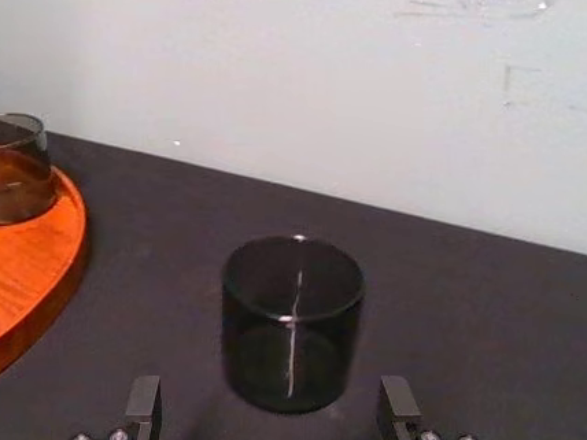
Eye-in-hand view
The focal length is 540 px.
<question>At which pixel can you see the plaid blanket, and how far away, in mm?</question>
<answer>I can't find the plaid blanket in this picture.</answer>
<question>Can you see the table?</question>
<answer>yep</answer>
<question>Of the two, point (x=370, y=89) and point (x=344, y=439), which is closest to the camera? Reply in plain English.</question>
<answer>Point (x=344, y=439), I think.</answer>
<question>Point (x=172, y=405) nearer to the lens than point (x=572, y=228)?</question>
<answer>yep</answer>
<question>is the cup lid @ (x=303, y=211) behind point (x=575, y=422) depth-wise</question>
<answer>I can't spot any cup lid.</answer>
